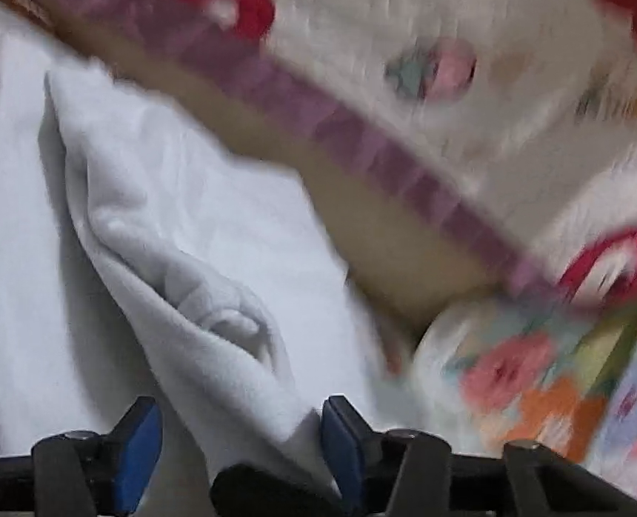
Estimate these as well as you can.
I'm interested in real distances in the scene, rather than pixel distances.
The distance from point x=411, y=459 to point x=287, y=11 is 33.5 centimetres.
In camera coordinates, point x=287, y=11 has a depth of 35.5 centimetres.
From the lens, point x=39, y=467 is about 8.0 centimetres away.
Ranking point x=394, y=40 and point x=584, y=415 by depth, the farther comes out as point x=584, y=415.
